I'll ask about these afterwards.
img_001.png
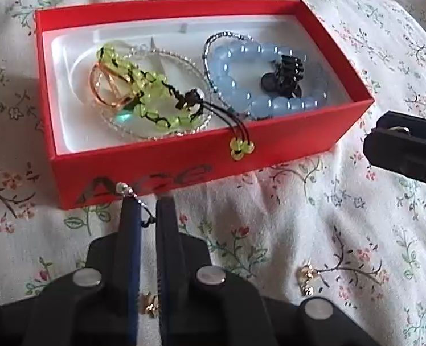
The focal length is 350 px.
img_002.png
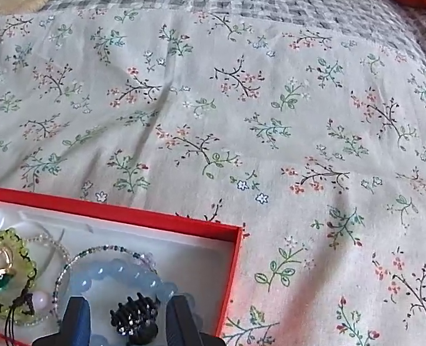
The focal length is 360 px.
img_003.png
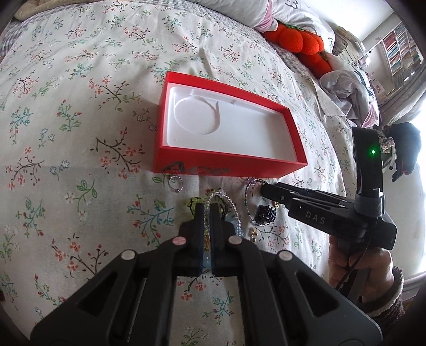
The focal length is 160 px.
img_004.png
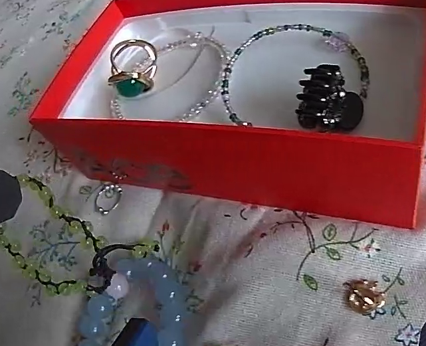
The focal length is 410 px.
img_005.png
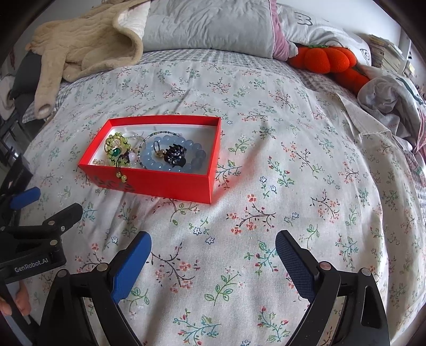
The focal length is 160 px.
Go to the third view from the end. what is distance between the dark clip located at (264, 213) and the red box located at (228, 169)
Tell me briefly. Estimated: 7.5 cm.
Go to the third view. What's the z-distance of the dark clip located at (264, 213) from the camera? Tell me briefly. Approximately 18.6 cm.
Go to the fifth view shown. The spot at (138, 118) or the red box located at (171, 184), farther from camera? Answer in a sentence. The spot at (138, 118) is further away.
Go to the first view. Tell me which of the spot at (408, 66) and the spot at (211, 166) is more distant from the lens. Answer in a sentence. The farther one is the spot at (408, 66).
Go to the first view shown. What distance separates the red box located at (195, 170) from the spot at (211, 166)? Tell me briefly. About 0.8 cm.
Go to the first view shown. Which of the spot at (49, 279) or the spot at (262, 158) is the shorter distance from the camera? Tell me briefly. Closer: the spot at (49, 279)
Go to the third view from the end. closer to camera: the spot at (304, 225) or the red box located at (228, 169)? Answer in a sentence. The red box located at (228, 169) is in front.
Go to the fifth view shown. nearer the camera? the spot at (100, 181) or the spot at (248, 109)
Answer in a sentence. That's the spot at (100, 181).
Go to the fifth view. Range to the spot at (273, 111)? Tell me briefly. 32.1 cm.
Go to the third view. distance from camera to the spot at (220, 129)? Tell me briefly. Somewhere near 17.1 cm.
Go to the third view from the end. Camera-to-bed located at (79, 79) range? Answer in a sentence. The depth is 14.5 cm.
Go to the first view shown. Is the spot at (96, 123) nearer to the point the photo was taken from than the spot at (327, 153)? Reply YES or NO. YES
